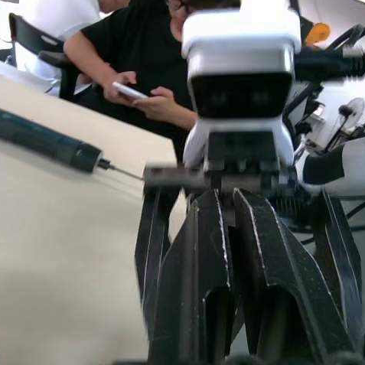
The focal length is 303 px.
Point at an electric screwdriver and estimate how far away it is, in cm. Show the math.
Location: (34, 139)
Edge pixels: (52, 158), (62, 134)
Span in the image = sqrt((62 - 52)**2 + (158 - 134)**2) = 26 px
Physical span ~ 3.8 cm
Depth = focal length * physical span / span in the image = 303 * 3.8 / 26 = 44.3 cm
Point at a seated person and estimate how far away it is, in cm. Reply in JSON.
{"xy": [141, 83], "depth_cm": 90.8}
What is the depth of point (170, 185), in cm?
13.6
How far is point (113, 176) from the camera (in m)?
0.465
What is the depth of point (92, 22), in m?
1.066
